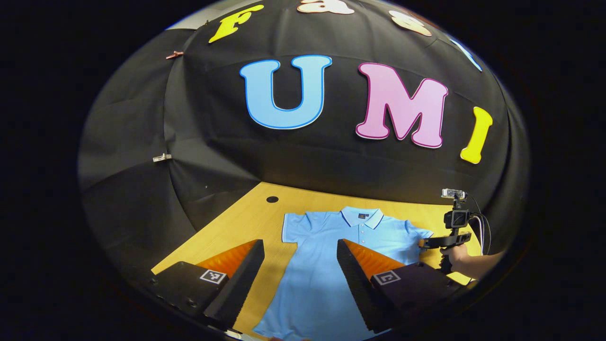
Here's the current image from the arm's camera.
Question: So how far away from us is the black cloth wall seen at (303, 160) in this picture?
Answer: About 606 mm.

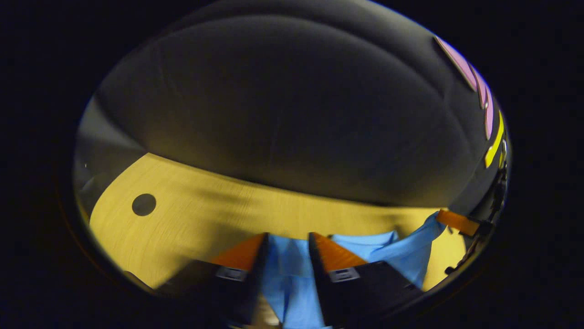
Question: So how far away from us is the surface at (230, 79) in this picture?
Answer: About 104 mm.

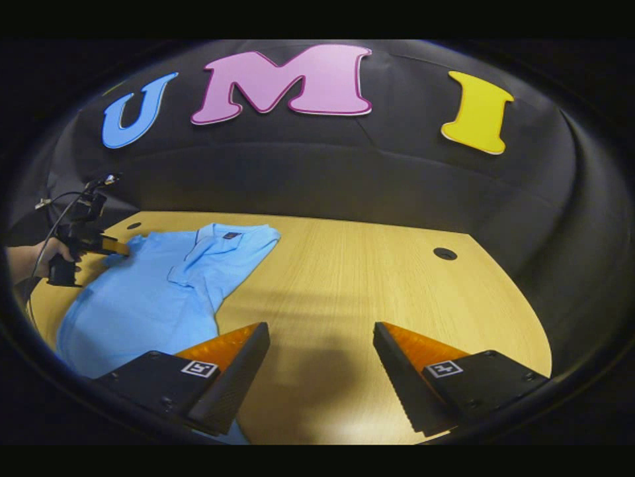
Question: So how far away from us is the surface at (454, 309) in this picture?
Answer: About 240 mm.

